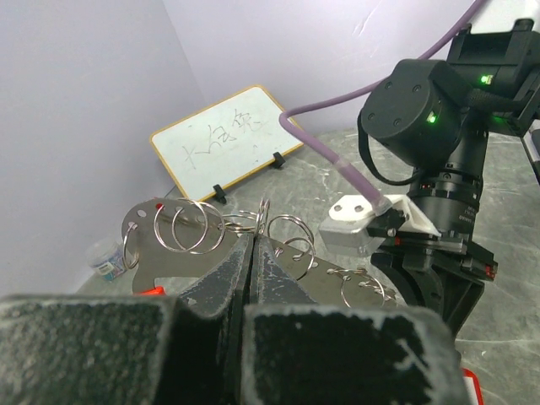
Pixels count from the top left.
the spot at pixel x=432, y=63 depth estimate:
23.5 cm
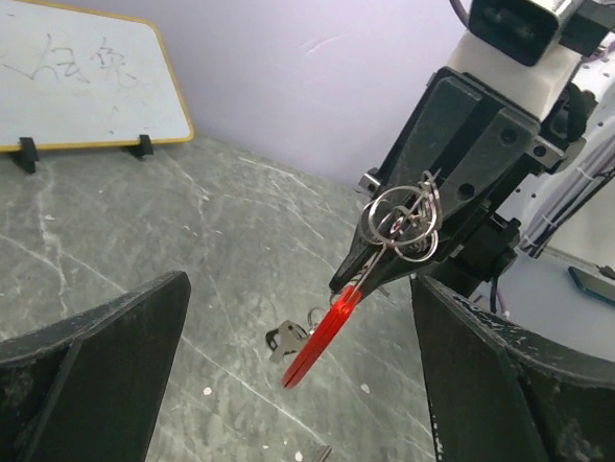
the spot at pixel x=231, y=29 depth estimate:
69.9 cm
